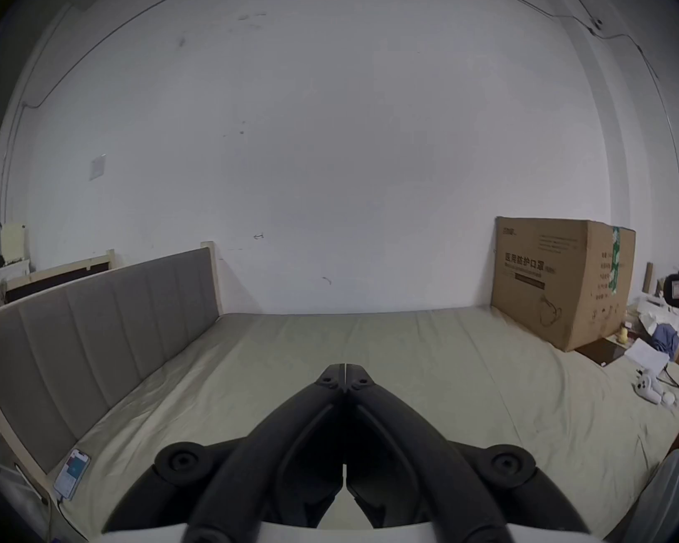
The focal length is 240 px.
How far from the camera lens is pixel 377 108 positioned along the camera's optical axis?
3.196 feet

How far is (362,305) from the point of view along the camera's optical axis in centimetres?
117.9

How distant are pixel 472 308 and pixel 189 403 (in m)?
1.284

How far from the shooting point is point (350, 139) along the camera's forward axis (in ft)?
3.327

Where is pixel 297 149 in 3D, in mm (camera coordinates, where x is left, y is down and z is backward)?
(207, -583, -1026)

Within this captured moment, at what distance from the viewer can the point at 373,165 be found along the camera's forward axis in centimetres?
104.1

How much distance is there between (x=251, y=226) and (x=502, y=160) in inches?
54.90

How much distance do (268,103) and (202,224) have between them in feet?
2.360

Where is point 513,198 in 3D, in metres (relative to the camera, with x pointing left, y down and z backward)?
(-0.980, -0.407, -1.052)

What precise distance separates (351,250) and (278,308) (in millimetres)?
477

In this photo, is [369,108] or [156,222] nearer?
[369,108]

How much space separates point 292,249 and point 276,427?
109.5 centimetres

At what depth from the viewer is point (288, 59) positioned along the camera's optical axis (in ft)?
2.983

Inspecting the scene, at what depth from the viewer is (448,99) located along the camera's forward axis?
945 millimetres

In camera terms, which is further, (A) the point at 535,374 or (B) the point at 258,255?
(B) the point at 258,255

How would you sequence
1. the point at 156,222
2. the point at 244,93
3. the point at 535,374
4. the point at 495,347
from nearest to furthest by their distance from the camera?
the point at 535,374 < the point at 495,347 < the point at 244,93 < the point at 156,222

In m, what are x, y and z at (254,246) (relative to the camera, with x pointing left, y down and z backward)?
(0.424, -0.121, -1.123)

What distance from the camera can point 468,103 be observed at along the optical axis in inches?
37.15

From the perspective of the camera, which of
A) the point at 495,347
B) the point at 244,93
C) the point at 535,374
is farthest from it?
the point at 244,93

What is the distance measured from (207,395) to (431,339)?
0.782 metres

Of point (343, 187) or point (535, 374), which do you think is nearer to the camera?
point (535, 374)

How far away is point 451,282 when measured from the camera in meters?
1.157

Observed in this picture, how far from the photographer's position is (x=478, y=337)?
81.0 cm
